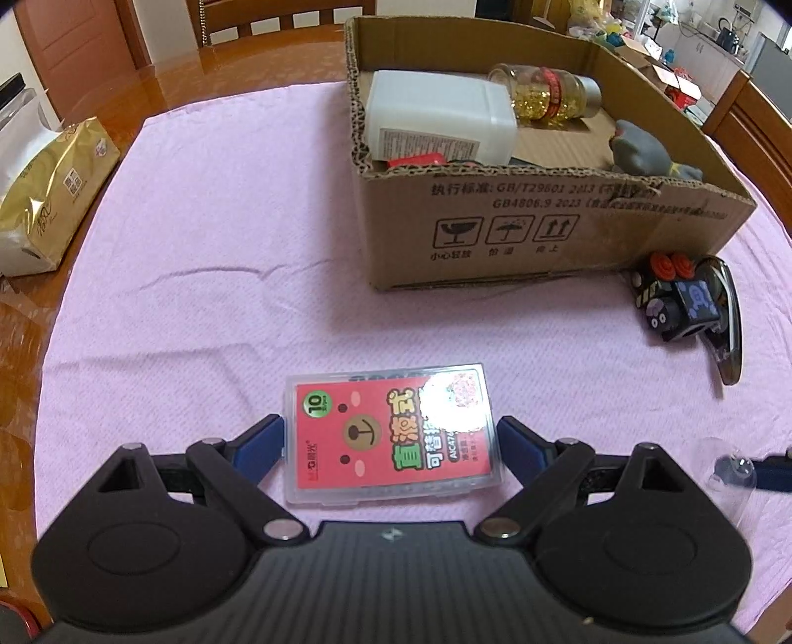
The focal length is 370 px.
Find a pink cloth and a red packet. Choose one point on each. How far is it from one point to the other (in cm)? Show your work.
Pink cloth: at (218, 278), depth ~ 18.8 cm
Red packet: at (416, 432), depth ~ 13.8 cm
Difference across the image ~ 12.6 cm
Depth difference = 18.8 - 13.8 = 5.0 cm
Total distance = sqrt(difference across the image**2 + depth difference**2) = sqrt(12.6**2 + 5.0**2) = 13.6 cm
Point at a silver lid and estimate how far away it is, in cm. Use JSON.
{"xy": [589, 85], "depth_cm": 21.7}
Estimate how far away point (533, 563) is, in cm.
5.2
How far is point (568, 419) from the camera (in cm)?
15.9
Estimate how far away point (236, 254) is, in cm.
19.5
